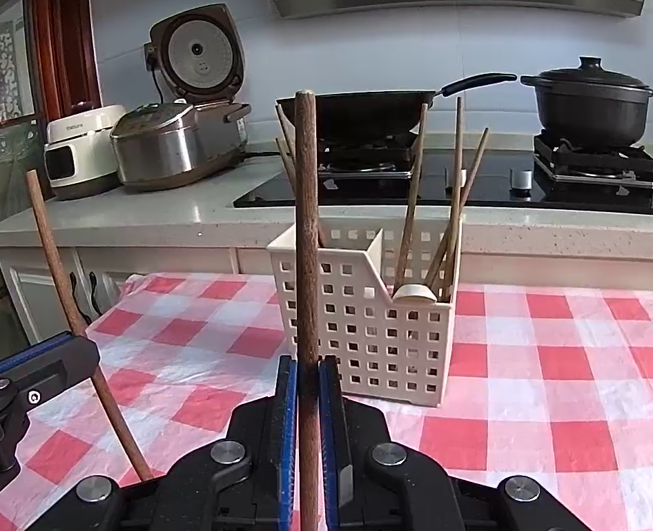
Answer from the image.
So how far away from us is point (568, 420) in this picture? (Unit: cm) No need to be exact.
31

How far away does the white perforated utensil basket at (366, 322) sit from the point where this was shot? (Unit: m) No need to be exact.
0.34

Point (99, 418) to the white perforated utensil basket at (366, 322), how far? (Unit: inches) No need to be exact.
11

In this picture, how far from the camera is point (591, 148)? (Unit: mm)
624

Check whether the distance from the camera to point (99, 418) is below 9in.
No.

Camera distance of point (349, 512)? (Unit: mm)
64

